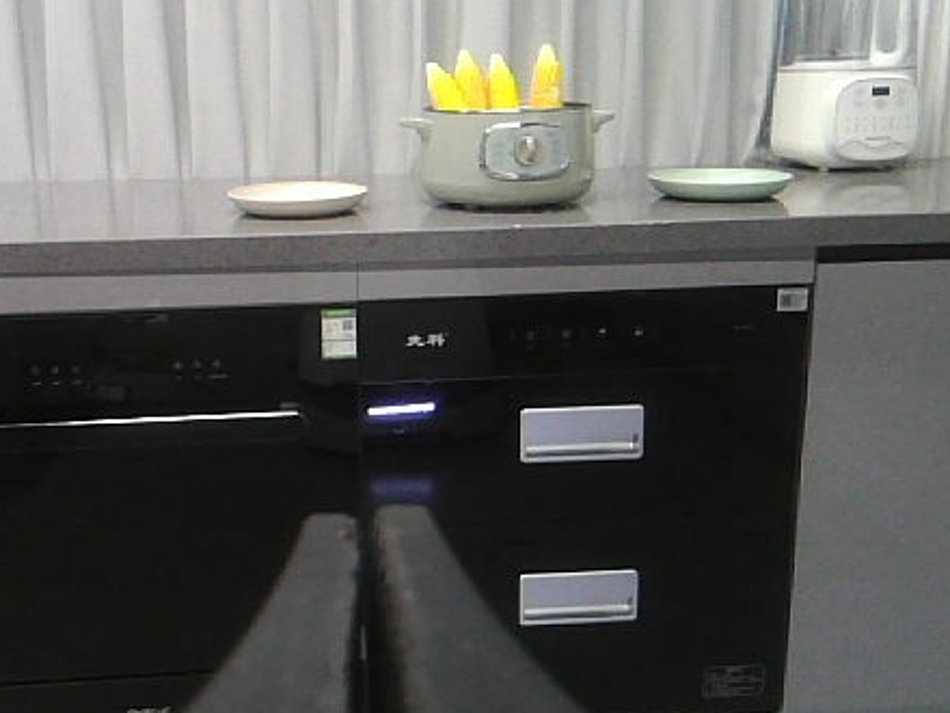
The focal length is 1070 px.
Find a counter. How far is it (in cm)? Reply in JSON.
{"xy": [389, 230], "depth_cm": 131.6}
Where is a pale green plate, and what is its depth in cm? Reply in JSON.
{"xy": [720, 182], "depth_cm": 145.4}
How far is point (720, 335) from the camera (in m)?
1.370
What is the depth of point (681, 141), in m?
1.936
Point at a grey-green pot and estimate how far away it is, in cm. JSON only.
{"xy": [501, 156], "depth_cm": 137.8}
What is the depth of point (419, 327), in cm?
133.8
